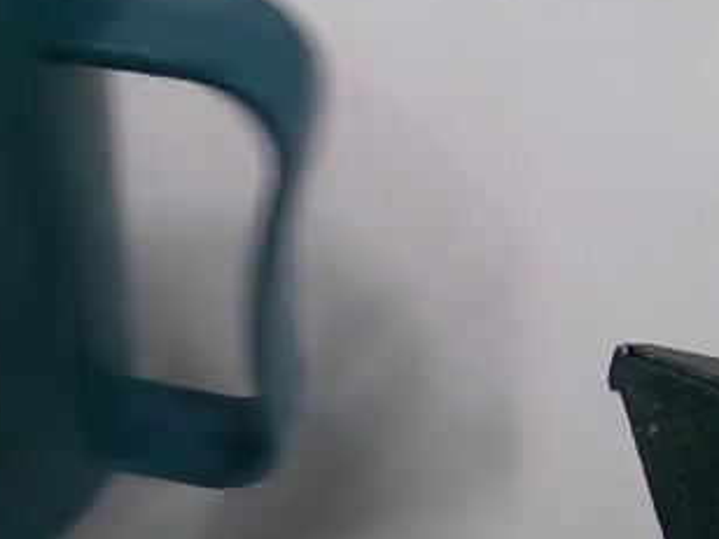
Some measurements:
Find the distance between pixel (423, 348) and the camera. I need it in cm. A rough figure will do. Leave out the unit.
18
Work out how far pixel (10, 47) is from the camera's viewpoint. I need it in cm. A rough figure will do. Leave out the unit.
9
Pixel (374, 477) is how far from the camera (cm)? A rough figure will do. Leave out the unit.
16
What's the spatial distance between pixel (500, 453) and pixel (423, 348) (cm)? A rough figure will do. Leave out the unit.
3
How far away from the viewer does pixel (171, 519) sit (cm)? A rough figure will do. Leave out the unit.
14
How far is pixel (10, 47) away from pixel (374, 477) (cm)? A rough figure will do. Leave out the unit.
10
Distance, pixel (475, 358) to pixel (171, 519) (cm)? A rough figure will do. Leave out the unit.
7
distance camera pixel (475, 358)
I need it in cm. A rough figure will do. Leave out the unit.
18
